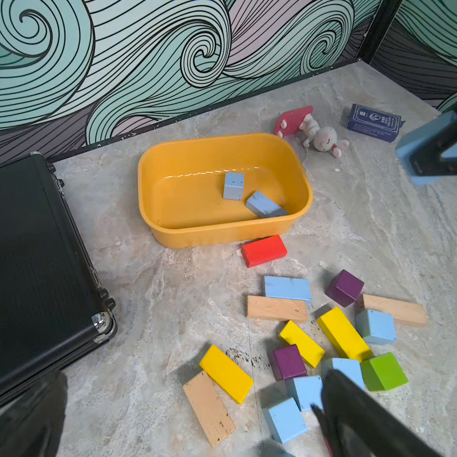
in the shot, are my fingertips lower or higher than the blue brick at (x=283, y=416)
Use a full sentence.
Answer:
The fingertips are higher in the shot.
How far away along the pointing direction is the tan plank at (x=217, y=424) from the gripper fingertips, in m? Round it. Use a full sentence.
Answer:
To be level with the tan plank at (x=217, y=424), the gripper must still advance 0.09 meters.
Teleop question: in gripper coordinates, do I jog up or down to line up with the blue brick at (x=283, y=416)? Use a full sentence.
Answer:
For pointing at the blue brick at (x=283, y=416), the required vertical shift in the gripper's frame is down.
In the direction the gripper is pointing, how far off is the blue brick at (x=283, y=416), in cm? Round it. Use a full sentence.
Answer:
Depth-wise, along the approach, the blue brick at (x=283, y=416) lies in front of the fingers by 9 centimeters.
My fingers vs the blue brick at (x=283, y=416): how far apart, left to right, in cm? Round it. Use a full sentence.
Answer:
Measured sideways from the fingers, the position of the blue brick at (x=283, y=416) is 9 centimeters to the right.
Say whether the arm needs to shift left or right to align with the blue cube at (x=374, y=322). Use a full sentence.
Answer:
For alignment with the blue cube at (x=374, y=322), the direction of travel is right.
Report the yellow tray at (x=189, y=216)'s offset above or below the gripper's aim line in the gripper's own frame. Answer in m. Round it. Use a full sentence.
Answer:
The up/down move of the end effector in its own frame that lines it up with the yellow tray at (x=189, y=216) is 0.08 meters down.
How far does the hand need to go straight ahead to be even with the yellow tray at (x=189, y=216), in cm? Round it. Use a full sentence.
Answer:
Along where the gripper points, the separation between its tips and the yellow tray at (x=189, y=216) is 32 centimeters.
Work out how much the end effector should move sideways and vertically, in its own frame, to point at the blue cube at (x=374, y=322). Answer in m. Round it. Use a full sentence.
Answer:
To center the blue cube at (x=374, y=322) on the tool axis, the gripper moves 0.22 meters to the right and 0.14 meters down.
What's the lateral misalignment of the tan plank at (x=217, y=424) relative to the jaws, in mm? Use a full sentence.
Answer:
Centering the tool tip on the tan plank at (x=217, y=424) calls for a sideways translation of 24 millimeters to the right.
